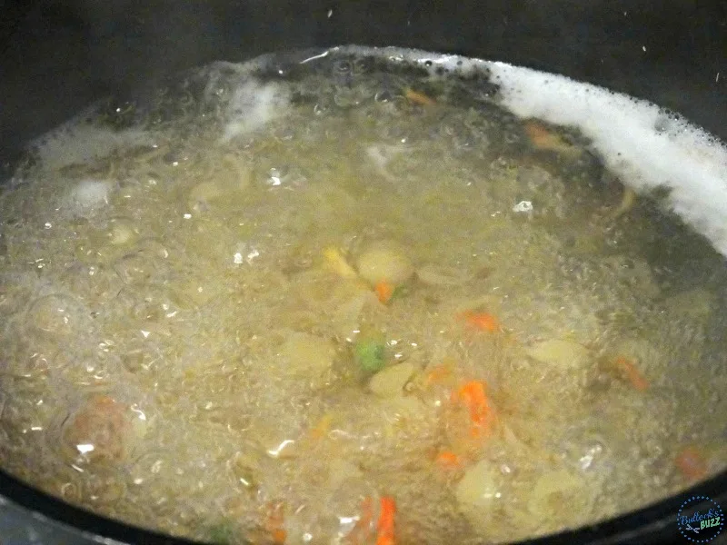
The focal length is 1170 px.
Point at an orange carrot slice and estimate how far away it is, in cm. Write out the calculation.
Position in the image: (477, 408)
Opposite edges: (469, 381), (486, 435)
Size in the image = √((486 − 469)² + (435 − 381)²) = 57 px
Actual size ≈ 1.5 cm
Depth = focal length × actual size ÷ size in the image = 1170 × 1.5 ÷ 57 = 30.8 cm
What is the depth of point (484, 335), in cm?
33.0
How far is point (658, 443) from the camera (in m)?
0.305
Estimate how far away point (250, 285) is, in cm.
34.2
